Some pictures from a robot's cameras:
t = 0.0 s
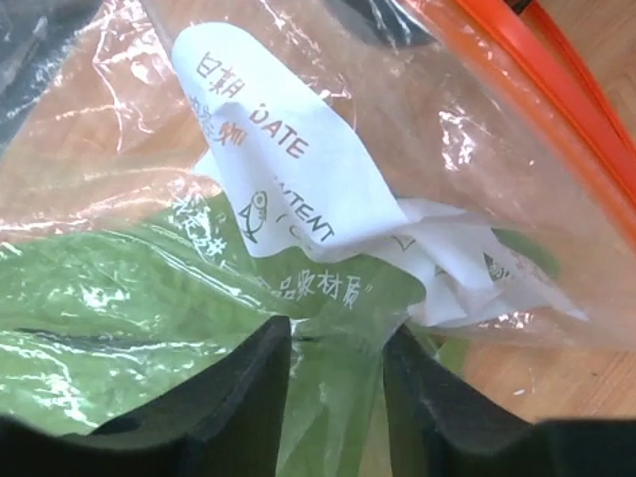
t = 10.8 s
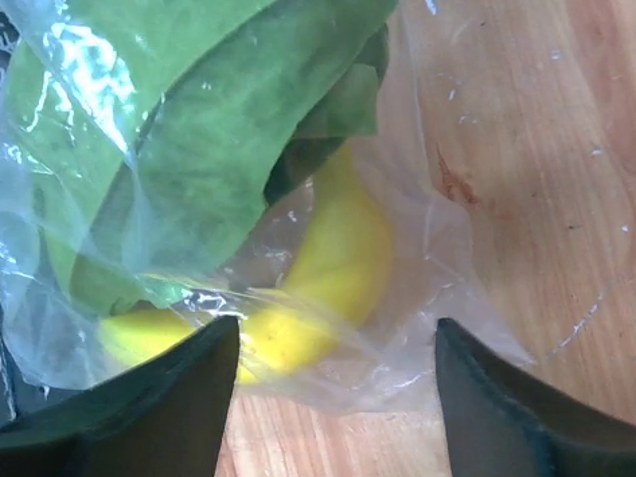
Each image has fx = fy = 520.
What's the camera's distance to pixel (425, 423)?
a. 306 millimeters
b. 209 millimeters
b.
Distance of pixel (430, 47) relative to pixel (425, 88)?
16 millimeters.
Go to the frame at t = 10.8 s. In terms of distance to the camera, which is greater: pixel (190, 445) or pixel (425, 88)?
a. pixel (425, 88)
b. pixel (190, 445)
a.
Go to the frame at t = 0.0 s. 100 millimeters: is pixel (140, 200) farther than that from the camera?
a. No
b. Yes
b.
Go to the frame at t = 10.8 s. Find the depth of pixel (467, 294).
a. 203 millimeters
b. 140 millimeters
a.
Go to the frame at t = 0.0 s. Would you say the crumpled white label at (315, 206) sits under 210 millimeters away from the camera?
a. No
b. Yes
b.
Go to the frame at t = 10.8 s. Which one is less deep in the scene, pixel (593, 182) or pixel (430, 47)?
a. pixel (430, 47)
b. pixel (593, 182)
b.
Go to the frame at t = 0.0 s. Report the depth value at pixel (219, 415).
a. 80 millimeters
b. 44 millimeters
a.
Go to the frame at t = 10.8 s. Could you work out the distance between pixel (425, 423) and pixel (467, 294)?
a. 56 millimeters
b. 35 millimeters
a.
